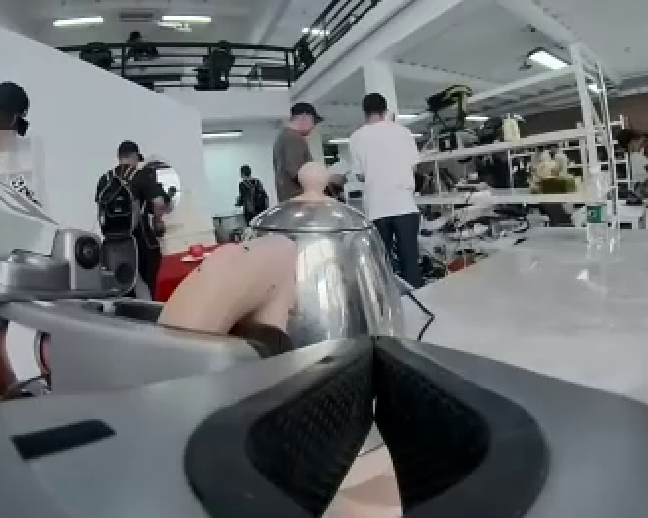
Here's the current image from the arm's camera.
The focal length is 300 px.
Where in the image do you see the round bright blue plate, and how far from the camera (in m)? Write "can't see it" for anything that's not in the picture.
can't see it

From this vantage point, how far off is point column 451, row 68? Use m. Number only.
3.57

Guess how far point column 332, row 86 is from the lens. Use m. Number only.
3.61

